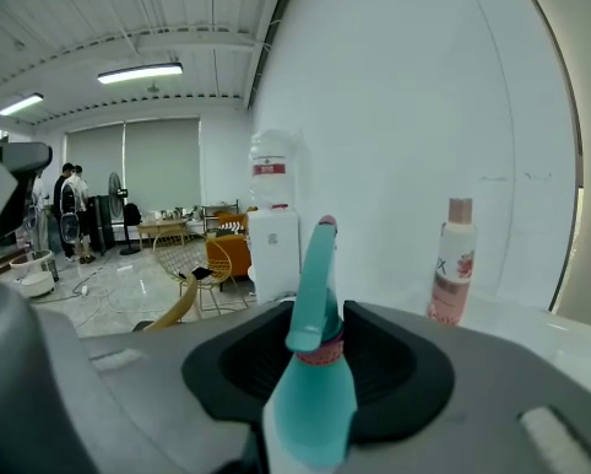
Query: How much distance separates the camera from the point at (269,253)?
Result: Estimated at 111.7 centimetres.
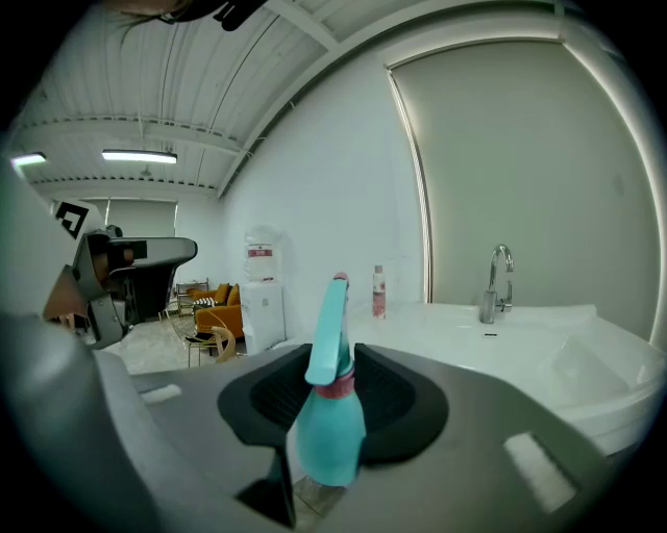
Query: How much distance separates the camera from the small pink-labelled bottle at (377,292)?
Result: Estimated at 60.4 centimetres.
